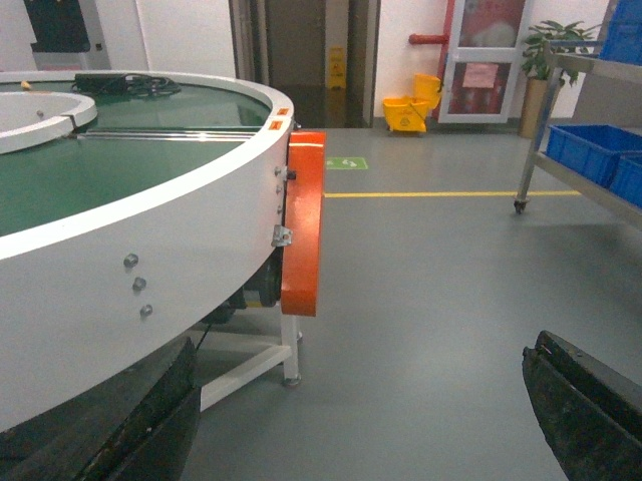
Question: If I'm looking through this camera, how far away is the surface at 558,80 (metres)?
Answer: Roughly 2.085 m.

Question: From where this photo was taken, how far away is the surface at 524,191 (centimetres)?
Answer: Its depth is about 242.8 cm.

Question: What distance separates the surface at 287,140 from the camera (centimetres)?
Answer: Roughly 94.0 cm.

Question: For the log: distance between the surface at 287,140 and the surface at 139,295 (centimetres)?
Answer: Straight line: 50.7 cm.

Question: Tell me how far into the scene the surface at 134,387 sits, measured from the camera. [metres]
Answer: Its depth is about 0.080 m.

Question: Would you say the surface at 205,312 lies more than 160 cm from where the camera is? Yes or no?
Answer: No.

